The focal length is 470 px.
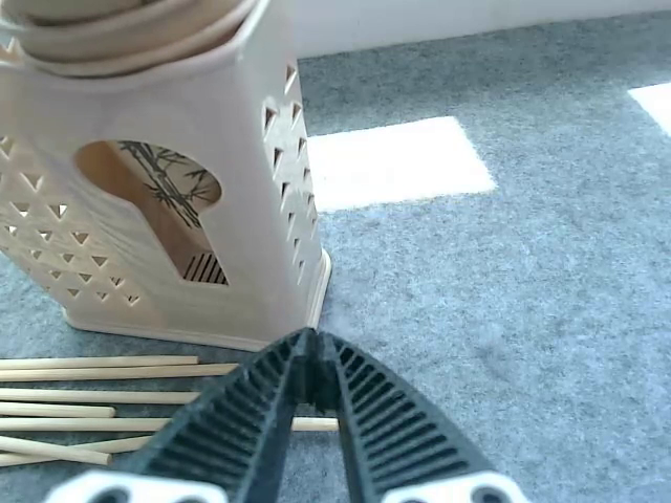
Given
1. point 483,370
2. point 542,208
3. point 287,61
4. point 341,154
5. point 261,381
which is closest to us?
point 261,381

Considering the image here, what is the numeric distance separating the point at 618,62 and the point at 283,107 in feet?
1.15

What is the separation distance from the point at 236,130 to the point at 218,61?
22mm

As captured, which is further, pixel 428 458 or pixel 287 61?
pixel 287 61

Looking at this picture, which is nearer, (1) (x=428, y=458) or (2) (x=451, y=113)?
(1) (x=428, y=458)

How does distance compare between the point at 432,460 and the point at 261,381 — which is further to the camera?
the point at 261,381

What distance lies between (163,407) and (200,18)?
179 mm

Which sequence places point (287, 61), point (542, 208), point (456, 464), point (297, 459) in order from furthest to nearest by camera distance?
point (542, 208), point (297, 459), point (287, 61), point (456, 464)

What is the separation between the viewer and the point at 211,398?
0.09 metres

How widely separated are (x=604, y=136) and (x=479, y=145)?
0.09m

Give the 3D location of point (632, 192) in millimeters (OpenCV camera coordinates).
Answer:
(179, -37, 299)

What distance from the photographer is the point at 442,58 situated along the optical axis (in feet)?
1.35

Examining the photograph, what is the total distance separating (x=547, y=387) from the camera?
223 millimetres

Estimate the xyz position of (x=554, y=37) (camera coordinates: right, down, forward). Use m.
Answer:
(0.184, -0.191, 0.423)

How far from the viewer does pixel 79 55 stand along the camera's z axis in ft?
0.39

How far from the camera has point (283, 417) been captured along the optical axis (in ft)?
0.32

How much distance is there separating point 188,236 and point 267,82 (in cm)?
7.3

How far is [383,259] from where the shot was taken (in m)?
0.28

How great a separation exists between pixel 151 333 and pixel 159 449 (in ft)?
0.60

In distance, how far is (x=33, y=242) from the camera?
0.20 meters

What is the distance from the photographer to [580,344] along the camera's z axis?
0.774 feet

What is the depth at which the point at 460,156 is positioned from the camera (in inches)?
12.95

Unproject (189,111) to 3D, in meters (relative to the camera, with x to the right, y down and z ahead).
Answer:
(-0.043, -0.038, 0.127)
